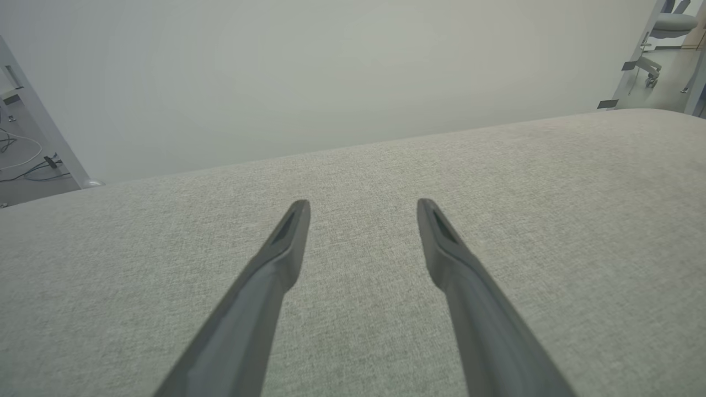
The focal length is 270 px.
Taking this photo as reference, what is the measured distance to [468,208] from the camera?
204 millimetres

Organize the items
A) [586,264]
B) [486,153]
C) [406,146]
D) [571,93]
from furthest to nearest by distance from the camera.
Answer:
[571,93]
[406,146]
[486,153]
[586,264]

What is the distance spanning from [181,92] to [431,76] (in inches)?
17.70

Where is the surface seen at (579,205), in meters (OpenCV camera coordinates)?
(0.173, 0.014, 0.202)

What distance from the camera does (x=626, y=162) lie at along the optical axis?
25.7 cm

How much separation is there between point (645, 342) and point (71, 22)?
2.219 ft

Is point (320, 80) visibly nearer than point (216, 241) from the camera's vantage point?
No

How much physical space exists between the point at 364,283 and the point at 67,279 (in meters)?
0.192

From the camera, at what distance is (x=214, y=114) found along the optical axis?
477mm

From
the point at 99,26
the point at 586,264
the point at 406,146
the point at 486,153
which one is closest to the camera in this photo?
the point at 586,264

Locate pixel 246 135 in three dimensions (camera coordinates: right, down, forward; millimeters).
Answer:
(-204, -98, 509)

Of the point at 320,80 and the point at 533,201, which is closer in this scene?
the point at 533,201

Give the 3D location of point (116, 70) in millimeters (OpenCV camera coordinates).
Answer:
(-375, -185, 408)

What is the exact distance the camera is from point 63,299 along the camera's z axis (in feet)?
0.494

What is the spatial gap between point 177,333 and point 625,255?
26.5 cm

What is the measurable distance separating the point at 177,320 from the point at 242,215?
0.279 ft

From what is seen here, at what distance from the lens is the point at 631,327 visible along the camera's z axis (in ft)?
0.415

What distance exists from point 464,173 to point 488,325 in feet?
0.669

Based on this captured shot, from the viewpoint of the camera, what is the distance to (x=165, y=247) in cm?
18.3

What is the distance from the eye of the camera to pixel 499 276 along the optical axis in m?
0.154

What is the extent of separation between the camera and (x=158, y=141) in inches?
19.06

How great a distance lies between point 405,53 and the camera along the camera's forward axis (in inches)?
19.05

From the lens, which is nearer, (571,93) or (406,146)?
(406,146)
